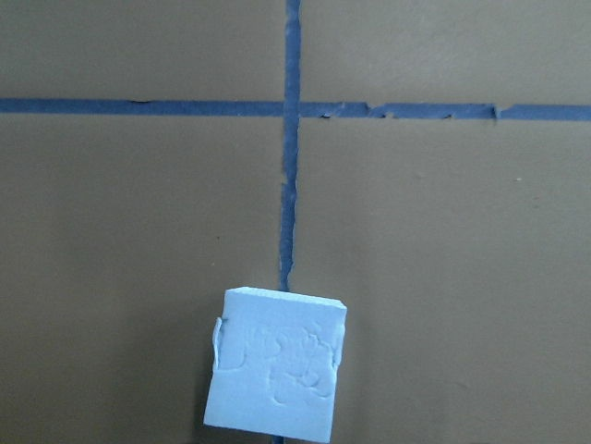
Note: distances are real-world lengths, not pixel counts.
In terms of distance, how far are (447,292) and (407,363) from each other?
1.88 inches

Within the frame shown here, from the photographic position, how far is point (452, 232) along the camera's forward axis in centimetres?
25.9

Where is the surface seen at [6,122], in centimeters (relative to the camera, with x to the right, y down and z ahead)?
(-18.6, -6.3, 27.4)

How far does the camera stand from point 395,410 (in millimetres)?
249

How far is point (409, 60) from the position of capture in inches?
10.63

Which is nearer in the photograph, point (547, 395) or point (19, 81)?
point (547, 395)

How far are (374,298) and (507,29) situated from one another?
0.623 feet

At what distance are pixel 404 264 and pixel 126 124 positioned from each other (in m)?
0.195

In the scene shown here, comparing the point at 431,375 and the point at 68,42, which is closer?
the point at 431,375

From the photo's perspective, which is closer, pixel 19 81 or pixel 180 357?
pixel 180 357

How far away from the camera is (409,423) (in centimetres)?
24.8

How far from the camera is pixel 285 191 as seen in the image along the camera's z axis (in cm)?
26.4

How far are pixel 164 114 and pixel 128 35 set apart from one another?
0.192 feet

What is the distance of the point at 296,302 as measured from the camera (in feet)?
0.649

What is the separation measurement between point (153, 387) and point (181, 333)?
0.115 ft

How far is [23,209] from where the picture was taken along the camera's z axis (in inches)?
10.54

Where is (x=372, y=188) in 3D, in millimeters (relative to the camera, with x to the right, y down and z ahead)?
(47, -20, 263)

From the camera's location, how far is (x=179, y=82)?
0.273 m

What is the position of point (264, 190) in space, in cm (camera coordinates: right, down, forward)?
(-2.0, -1.9, 26.5)

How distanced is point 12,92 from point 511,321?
13.51 inches

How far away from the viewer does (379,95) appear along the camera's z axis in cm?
26.8
